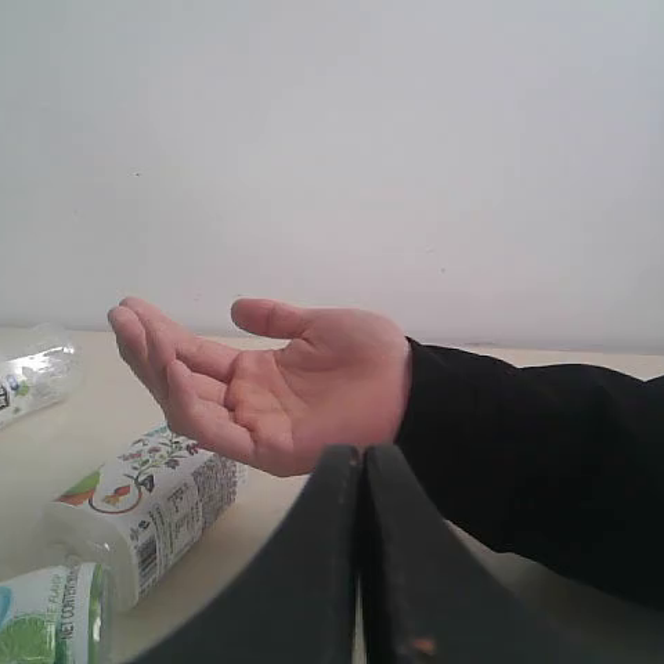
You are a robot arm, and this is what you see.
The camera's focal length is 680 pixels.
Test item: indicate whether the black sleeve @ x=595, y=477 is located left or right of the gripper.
Right.
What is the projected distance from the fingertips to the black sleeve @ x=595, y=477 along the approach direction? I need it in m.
0.144 metres.
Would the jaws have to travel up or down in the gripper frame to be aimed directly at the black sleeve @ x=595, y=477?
Down.
